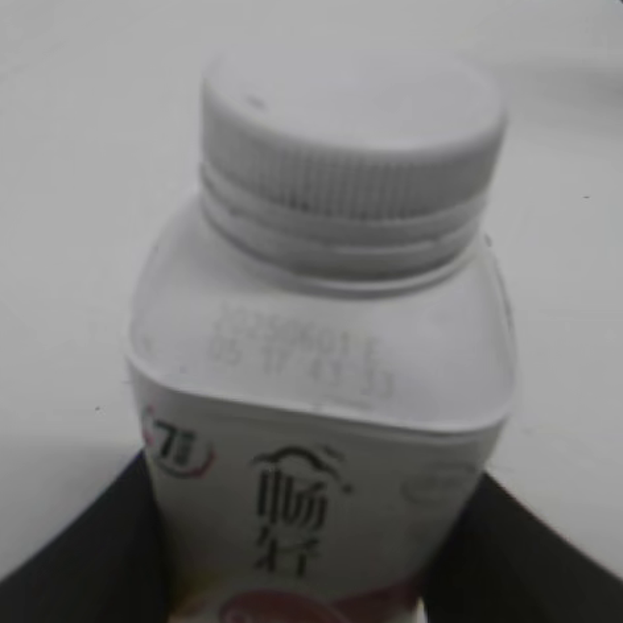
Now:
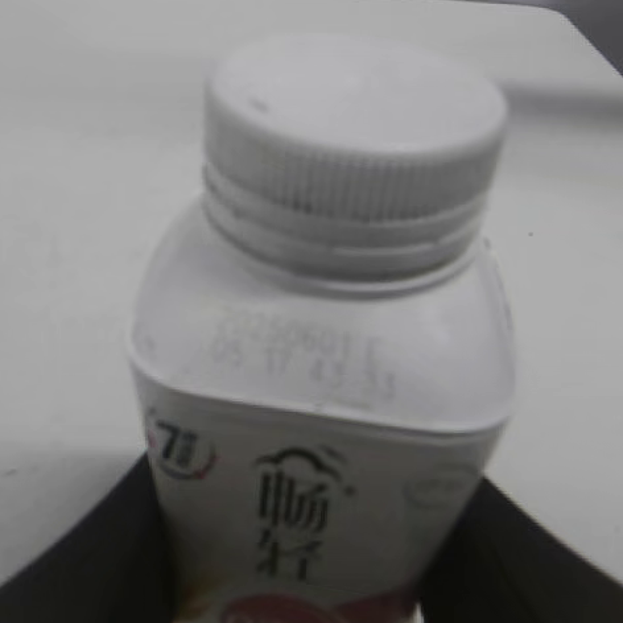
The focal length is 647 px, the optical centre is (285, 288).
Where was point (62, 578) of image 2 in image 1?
on the gripper
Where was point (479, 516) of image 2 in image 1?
on the gripper
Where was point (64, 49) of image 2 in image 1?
[132, 26]
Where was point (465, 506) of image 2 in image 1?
on the gripper
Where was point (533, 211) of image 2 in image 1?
[573, 176]
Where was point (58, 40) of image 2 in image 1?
[126, 18]
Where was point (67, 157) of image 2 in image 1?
[144, 120]
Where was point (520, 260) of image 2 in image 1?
[560, 217]
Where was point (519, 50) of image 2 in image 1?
[560, 32]
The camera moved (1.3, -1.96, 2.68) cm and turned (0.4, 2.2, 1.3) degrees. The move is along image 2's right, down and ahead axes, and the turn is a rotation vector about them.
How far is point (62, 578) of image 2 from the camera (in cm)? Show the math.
In image 1: it moves with the camera, so can't triangulate
Depth by eye ~ 7.5 cm
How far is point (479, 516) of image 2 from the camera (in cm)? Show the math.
In image 1: it moves with the camera, so can't triangulate
Depth by eye ~ 8.8 cm
